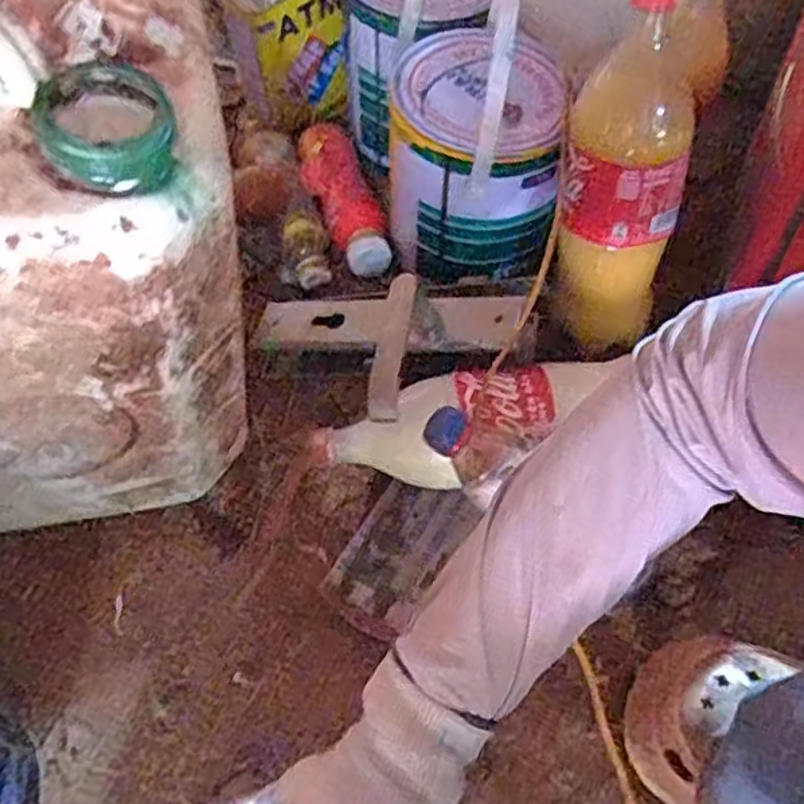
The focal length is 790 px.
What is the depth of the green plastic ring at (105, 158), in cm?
38.1
